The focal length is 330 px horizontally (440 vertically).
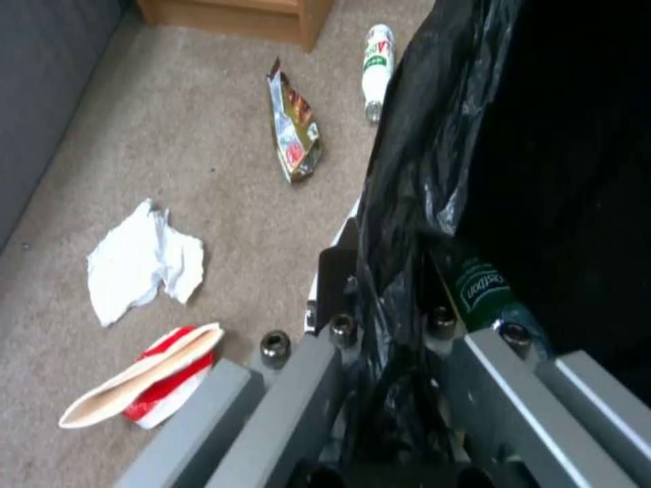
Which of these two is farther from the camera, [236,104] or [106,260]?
[236,104]

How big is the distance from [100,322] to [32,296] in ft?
0.42

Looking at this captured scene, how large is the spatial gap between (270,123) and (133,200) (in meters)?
0.24

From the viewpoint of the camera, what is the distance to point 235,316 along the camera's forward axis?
41.7 centimetres

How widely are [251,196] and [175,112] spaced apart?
0.23m

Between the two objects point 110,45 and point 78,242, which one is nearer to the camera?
point 78,242

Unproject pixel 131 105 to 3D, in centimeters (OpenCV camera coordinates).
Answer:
(-36.2, -20.1, 61.8)

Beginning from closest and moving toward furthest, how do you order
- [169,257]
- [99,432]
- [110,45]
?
1. [99,432]
2. [169,257]
3. [110,45]

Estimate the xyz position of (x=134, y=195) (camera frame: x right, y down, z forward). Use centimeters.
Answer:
(-30.2, -6.2, 52.5)

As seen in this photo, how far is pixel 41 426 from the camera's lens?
386mm

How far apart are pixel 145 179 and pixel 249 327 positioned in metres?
0.28

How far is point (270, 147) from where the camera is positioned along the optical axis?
534mm

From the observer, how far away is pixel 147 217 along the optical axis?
476 mm

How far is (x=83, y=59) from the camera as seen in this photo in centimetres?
63.3

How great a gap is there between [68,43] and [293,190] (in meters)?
0.49

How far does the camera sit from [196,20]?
68.3 cm

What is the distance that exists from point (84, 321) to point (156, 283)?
10.6 centimetres

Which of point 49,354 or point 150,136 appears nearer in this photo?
point 49,354

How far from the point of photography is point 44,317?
17.79 inches

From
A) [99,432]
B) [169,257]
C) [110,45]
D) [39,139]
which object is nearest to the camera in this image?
[99,432]

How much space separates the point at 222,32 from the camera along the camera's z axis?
679 mm

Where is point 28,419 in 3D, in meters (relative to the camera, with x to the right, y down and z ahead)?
(-0.353, 0.155, 0.391)

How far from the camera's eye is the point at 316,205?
1.558 feet
